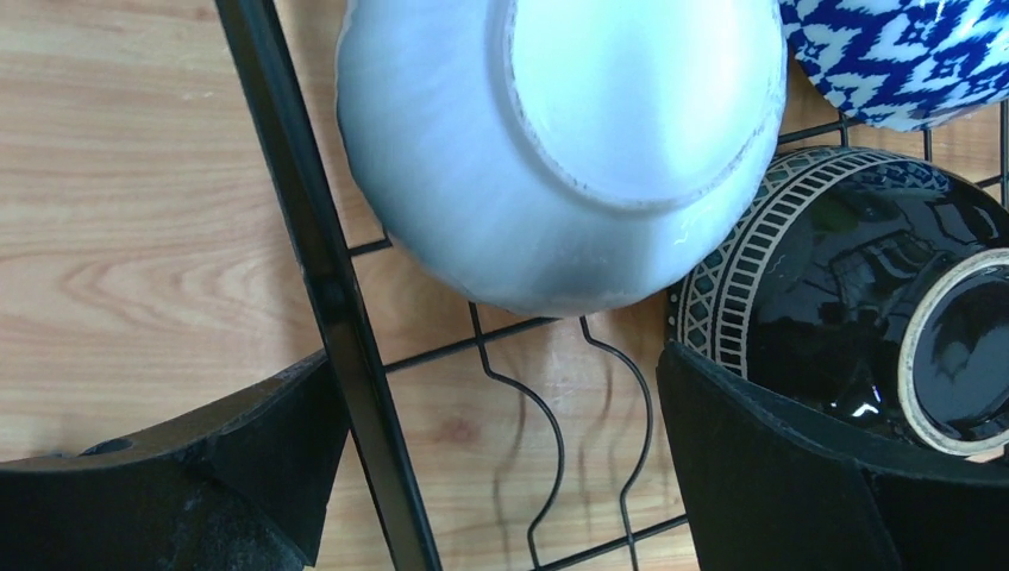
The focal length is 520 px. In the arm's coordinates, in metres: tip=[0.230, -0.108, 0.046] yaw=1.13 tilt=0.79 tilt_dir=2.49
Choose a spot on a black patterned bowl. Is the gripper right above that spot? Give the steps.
Black patterned bowl: pixel (843, 302)
Going straight down, the gripper lands at: (487, 325)
Gap right in the picture: about 0.076 m
Gap up in the picture: about 0.018 m
Picture right, in the arm's axes = (cos(yaw), sin(yaw)) = (cos(1.13), sin(1.13)) = (0.427, 0.904)
Picture up, in the arm's axes = (-sin(yaw), cos(yaw)) = (-0.904, 0.427)
Move = gap right * picture right + gap up * picture up = 0.076 * (0.427, 0.904) + 0.018 * (-0.904, 0.427) = (0.016, 0.076) m
New position = tip + move = (0.230, -0.108) + (0.016, 0.076) = (0.246, -0.032) m
Length of the move = sqrt(0.016^2 + 0.076^2) = 0.078 m
Lined up (within 0.02 m)? 0.078 >= 0.02, so no
